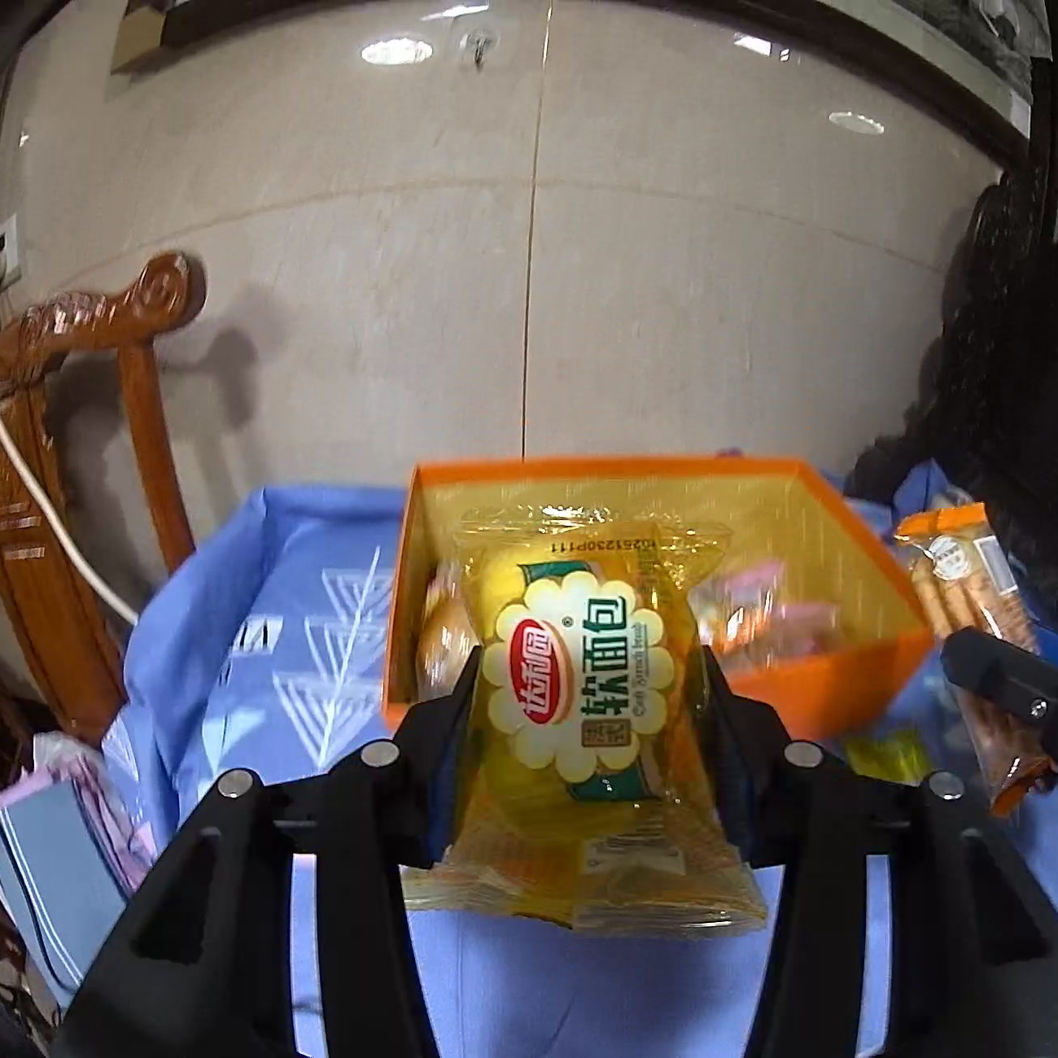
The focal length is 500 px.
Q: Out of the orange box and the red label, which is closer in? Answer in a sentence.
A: The red label is in front.
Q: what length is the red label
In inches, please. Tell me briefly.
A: Somewhere around 0.8 inches.
